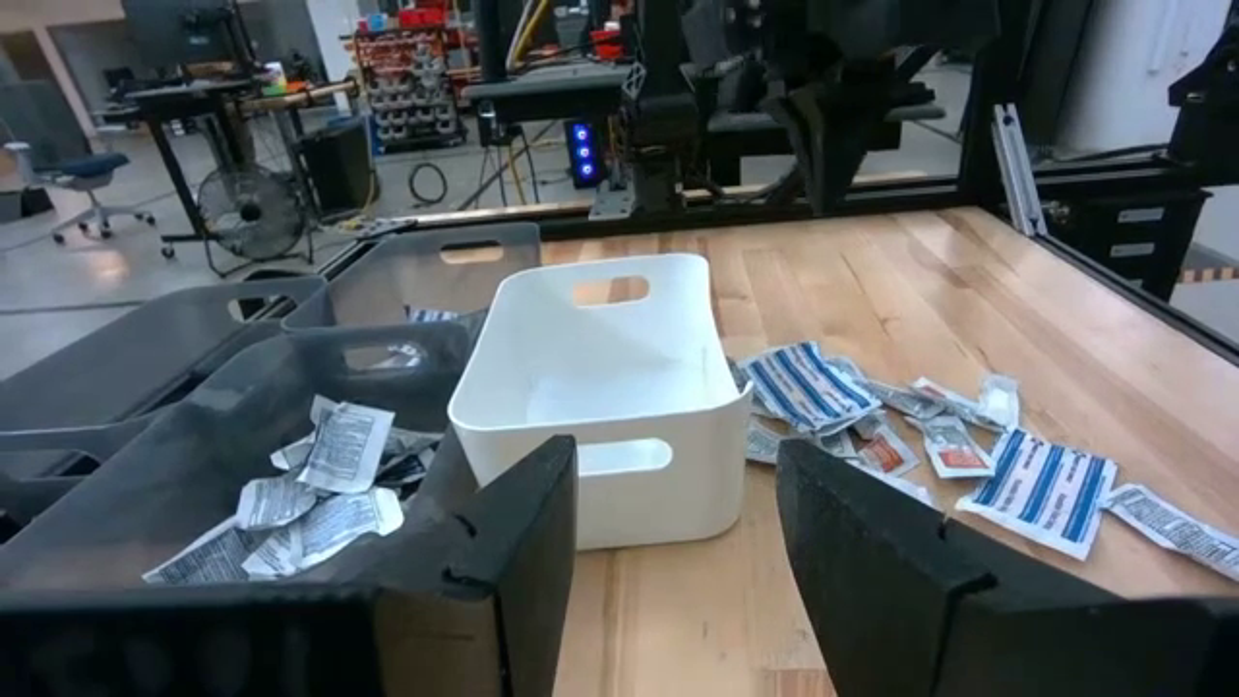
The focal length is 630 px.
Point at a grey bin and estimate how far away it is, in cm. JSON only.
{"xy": [401, 277], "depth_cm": 55.5}
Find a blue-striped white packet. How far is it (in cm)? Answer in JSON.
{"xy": [810, 393], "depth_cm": 38.2}
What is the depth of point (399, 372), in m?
0.385
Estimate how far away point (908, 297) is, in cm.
52.1
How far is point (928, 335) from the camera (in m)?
0.462
